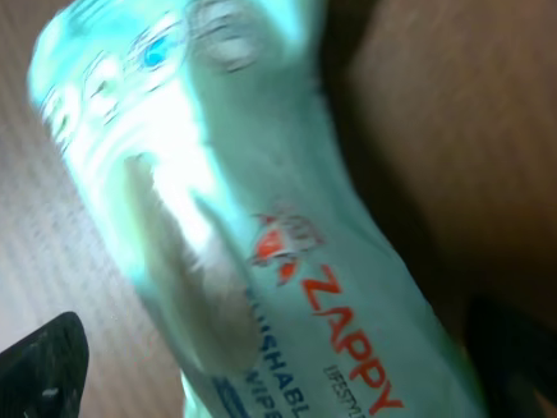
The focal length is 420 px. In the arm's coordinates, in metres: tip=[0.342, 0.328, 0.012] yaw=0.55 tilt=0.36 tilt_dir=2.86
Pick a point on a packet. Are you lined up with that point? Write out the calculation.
Packet: at (180, 104)
Going straight down, the gripper lands at: (262, 338)
Error right in the picture ≈ -0.009 m
Error up in the picture ≈ 0.052 m
Picture right, in the arm's axes = (cos(yaw), sin(yaw)) = (cos(0.55), sin(0.55)) = (0.853, 0.523)
Picture up, in the arm's axes = (-sin(yaw), cos(yaw)) = (-0.523, 0.853)
Move = error right * picture right + error up * picture up = -0.009 * (0.853, 0.523) + 0.052 * (-0.523, 0.853) = (-0.035, 0.040) m
New position = tip + move = (0.342, 0.328) + (-0.035, 0.040) = (0.307, 0.368) m
Distance to move = sqrt((-0.035)^2 + 0.040^2) = 0.053 m
Lined up (within 0.02 m)? 0.053 >= 0.02, so no
